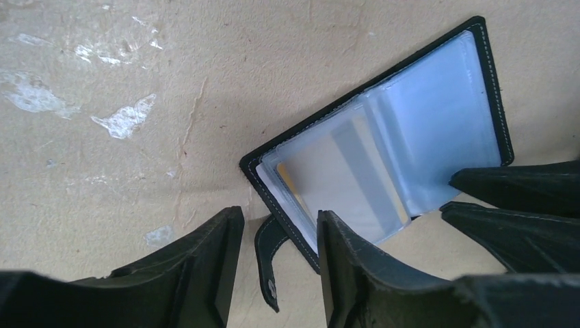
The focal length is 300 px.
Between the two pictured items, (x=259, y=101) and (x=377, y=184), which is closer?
(x=259, y=101)

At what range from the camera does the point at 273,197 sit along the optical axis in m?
0.17

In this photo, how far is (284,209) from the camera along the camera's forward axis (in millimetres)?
178

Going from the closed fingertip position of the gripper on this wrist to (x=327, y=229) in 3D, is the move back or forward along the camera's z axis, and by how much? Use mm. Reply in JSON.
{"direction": "back", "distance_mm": 30}

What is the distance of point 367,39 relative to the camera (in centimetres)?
15.7

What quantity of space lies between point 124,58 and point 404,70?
141mm

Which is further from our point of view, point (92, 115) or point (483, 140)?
point (483, 140)

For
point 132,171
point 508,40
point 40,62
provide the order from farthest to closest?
point 508,40 → point 132,171 → point 40,62

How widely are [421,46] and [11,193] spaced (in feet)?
0.74

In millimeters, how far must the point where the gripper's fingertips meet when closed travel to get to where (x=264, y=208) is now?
34

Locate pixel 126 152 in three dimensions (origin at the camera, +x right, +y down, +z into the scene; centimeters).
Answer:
(-8.5, -0.7, 14.9)

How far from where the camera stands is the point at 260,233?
18.2 centimetres

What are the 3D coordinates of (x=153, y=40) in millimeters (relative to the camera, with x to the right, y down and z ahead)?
(-64, -57, 134)

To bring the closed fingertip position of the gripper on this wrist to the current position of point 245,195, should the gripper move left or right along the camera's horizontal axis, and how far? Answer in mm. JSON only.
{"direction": "left", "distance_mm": 21}

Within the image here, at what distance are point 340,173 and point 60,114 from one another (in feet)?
0.47

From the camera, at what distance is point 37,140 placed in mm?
138

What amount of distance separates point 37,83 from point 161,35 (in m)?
0.06

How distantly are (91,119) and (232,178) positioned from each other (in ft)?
0.24

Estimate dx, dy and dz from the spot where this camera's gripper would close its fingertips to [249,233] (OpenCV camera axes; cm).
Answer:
(-2.0, 1.8, 3.6)

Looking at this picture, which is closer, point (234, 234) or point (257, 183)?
point (234, 234)

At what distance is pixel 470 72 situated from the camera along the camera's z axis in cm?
16.7

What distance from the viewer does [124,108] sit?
0.14 metres

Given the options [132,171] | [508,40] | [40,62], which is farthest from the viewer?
[508,40]

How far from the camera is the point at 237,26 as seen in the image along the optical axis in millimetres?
140

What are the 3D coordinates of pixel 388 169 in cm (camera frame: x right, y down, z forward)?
(5.8, 0.3, 18.0)

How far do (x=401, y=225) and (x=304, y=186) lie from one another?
76 mm

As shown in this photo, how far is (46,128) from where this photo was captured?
13.7 centimetres
